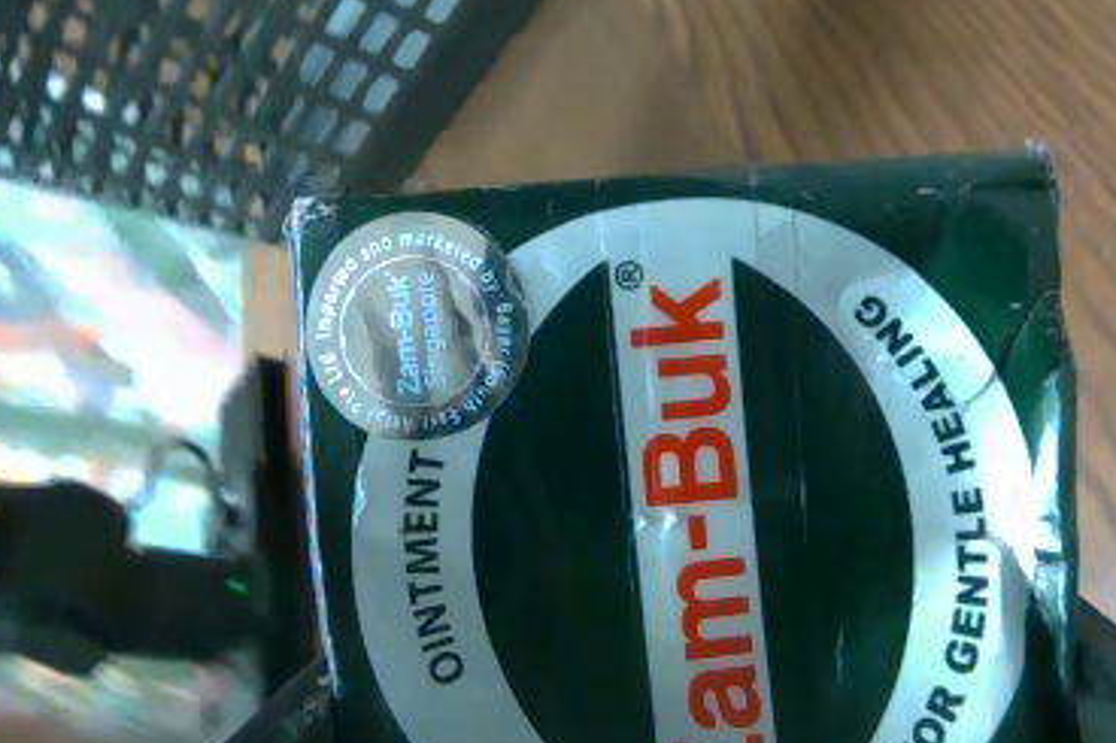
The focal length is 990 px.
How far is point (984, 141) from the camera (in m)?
0.340
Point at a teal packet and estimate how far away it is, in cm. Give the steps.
Pixel: (689, 395)
Opposite edges: (317, 563), (1067, 513)
Span in the image = √((1067 - 317)² + (563 - 513)²) = 752 px
True span ≈ 5.9 cm
Distance from the camera = focal length · true span / span in the image = 990 · 5.9 / 752 = 7.8 cm
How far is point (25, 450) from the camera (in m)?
1.156
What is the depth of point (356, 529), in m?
0.077
